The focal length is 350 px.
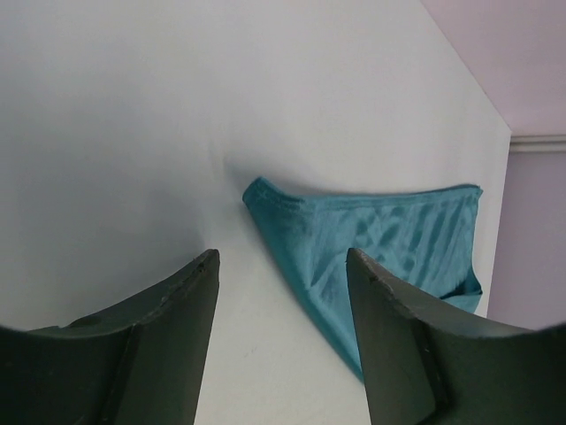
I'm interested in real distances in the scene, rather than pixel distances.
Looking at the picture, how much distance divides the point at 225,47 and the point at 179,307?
108mm

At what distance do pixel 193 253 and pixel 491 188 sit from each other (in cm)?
56.5

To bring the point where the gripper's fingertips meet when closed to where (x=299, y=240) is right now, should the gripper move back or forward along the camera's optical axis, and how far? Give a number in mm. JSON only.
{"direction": "forward", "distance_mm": 25}

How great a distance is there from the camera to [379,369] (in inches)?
3.82

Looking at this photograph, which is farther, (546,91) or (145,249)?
(546,91)

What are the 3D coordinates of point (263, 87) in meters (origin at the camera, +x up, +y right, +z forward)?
(0.060, -0.011, 0.162)

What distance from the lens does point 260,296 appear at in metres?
0.180

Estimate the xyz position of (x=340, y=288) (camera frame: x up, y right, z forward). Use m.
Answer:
(-0.048, 0.036, 0.229)

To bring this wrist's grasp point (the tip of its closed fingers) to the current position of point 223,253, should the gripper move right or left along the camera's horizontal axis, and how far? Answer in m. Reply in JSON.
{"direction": "left", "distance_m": 0.027}

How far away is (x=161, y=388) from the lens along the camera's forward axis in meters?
0.080

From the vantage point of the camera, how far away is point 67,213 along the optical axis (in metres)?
0.108

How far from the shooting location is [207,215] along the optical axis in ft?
0.486

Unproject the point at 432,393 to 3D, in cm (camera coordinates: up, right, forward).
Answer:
(-3.4, 2.8, 6.5)

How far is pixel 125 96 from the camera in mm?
116

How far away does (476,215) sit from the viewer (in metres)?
0.488

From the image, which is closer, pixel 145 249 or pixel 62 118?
pixel 62 118

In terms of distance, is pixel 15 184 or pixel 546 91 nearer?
pixel 15 184

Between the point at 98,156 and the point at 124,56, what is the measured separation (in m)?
0.035

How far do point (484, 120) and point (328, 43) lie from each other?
0.380m

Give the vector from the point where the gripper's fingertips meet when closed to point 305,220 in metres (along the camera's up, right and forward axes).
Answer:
(0.015, 0.012, 0.029)

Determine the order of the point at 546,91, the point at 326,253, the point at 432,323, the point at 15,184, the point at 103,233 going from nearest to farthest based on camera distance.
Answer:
the point at 432,323 → the point at 15,184 → the point at 103,233 → the point at 326,253 → the point at 546,91

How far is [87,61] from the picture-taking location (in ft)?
0.349

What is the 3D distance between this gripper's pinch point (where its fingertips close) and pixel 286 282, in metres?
0.049

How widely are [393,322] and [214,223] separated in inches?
3.60

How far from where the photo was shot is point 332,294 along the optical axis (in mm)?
219

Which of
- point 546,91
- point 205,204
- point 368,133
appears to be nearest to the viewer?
point 205,204

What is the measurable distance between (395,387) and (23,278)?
0.356 feet
